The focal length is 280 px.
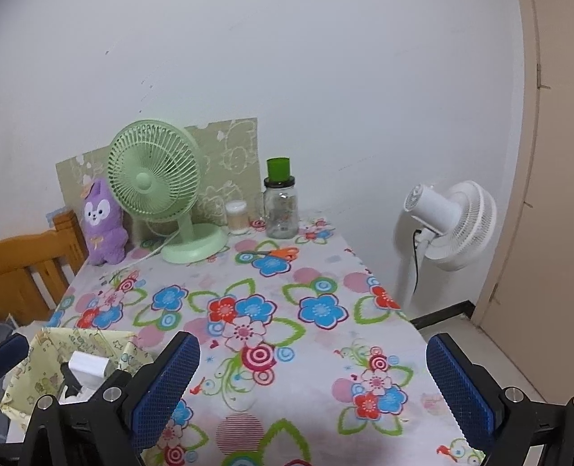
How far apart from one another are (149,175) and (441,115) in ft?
2.78

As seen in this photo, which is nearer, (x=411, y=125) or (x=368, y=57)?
(x=368, y=57)

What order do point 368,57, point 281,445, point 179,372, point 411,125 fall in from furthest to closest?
1. point 411,125
2. point 368,57
3. point 281,445
4. point 179,372

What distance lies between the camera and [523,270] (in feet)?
2.86

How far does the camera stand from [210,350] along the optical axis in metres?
0.37

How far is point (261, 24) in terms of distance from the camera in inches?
21.58

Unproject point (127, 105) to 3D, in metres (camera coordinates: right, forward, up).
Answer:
(-0.411, 0.568, 0.332)

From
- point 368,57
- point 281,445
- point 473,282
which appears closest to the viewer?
point 281,445

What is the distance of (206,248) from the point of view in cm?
61.9

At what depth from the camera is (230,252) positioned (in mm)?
621

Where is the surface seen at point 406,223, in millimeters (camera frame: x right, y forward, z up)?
(414, 899, 39)

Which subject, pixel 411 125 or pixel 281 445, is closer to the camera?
pixel 281 445

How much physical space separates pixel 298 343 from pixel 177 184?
0.35 m

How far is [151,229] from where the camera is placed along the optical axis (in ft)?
2.32

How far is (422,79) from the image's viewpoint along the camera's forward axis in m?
0.68

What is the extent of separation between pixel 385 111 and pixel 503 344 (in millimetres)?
1241

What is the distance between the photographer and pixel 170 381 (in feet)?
0.27

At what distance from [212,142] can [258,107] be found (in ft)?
0.48

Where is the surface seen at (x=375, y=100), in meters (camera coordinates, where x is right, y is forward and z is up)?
(0.241, 0.694, 0.381)

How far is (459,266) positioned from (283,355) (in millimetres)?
588

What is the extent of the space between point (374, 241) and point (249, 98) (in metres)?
0.60

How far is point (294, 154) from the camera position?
72.5cm
